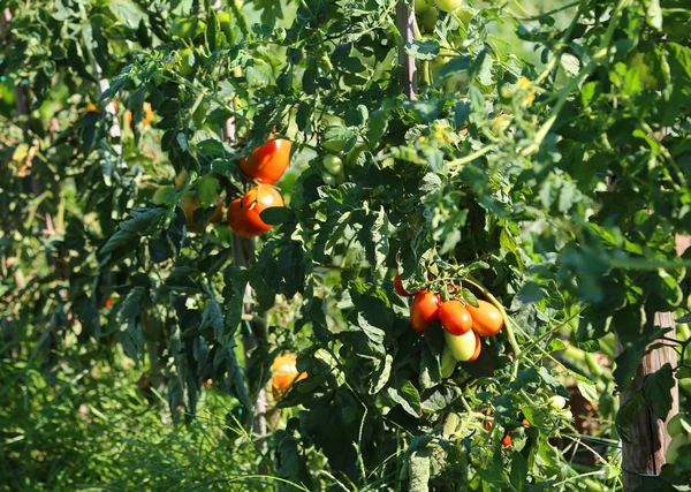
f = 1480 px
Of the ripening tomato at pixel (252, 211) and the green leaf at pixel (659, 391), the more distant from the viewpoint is the ripening tomato.
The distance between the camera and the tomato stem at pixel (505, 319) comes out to 5.5ft.
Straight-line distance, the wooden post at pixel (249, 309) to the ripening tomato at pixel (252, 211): 0.9ft.
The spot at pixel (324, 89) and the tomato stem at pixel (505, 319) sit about 1.1ft from each other.
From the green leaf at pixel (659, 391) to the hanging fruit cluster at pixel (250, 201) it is 2.0ft.
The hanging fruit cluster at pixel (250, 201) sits 6.0ft from the camera.
